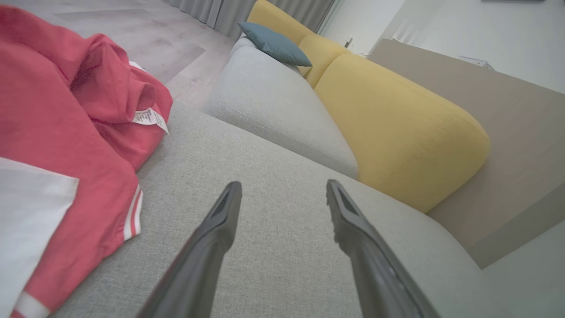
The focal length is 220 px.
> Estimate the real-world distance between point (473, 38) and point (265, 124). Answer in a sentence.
As the crow flies, point (473, 38) to point (265, 124) is 1.542 m.
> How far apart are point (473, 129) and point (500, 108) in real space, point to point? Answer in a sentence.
The distance separating point (473, 129) and point (500, 108) is roughly 0.260 m.
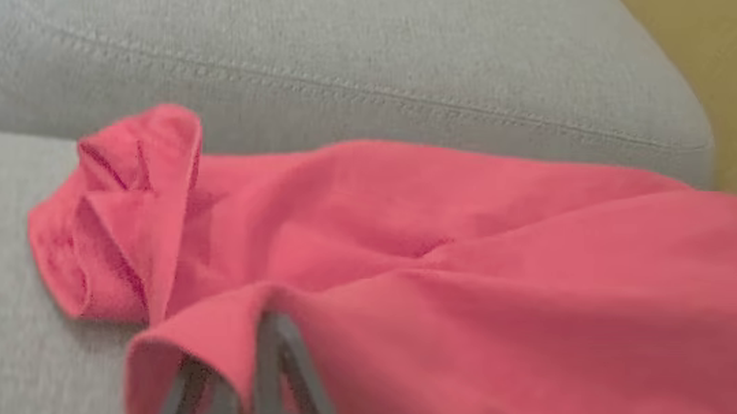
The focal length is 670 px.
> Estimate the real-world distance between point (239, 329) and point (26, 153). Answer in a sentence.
As the crow flies, point (239, 329) to point (26, 153) is 0.176 m.
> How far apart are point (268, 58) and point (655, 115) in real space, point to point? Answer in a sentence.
The distance separating point (268, 58) and point (655, 115) is roughly 0.295 m.
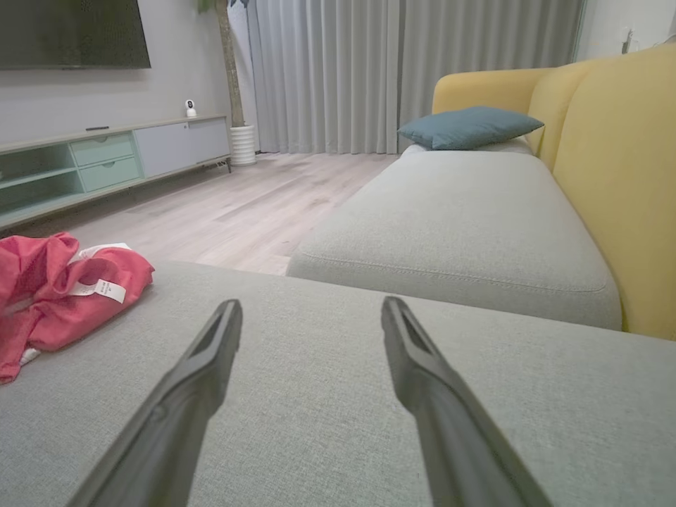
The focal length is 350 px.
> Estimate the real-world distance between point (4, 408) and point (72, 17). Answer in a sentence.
As the crow flies, point (4, 408) to point (72, 17) is 2.729 m.
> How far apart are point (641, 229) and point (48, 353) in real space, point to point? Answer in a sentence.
The distance separating point (641, 229) and point (48, 353) is roughly 0.826 m.
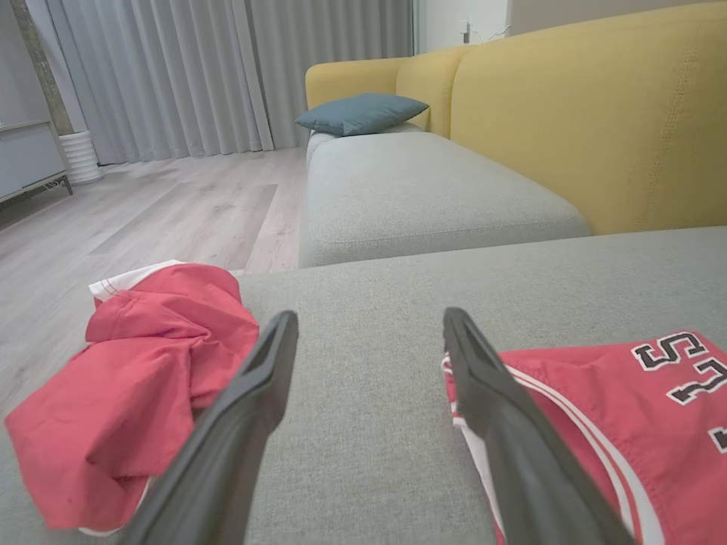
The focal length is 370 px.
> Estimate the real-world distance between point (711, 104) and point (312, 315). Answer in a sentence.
As the crow flies, point (711, 104) to point (312, 315) is 0.694 m.
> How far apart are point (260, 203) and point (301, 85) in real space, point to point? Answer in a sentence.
The distance separating point (260, 203) and point (301, 85) is roughly 1.959 m.
